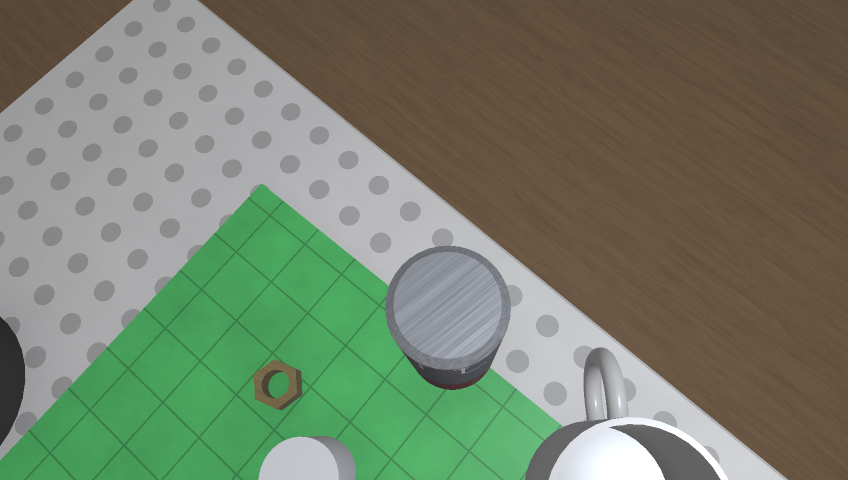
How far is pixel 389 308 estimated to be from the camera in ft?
0.835

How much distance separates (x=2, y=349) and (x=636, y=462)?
0.389 metres

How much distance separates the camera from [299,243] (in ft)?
1.332

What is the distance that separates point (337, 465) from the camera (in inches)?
12.35

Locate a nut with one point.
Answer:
[264,382]

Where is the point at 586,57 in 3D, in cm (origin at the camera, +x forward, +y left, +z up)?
(132.6, -35.5, 39.9)

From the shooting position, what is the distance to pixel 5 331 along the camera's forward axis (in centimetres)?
39.0

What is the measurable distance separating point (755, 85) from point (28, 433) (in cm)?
138.3

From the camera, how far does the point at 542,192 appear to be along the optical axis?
1238 mm

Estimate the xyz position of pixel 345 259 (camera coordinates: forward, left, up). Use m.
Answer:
(0.401, 0.052, -0.013)

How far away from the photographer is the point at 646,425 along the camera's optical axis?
0.276m

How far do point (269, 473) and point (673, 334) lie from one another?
99.1 cm

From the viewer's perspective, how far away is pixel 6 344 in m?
0.382

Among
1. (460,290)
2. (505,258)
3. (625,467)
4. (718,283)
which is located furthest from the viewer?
(718,283)

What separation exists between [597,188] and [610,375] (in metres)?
0.990

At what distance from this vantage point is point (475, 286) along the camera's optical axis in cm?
25.3

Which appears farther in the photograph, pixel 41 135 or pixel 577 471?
pixel 41 135

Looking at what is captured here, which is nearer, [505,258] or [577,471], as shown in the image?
[577,471]
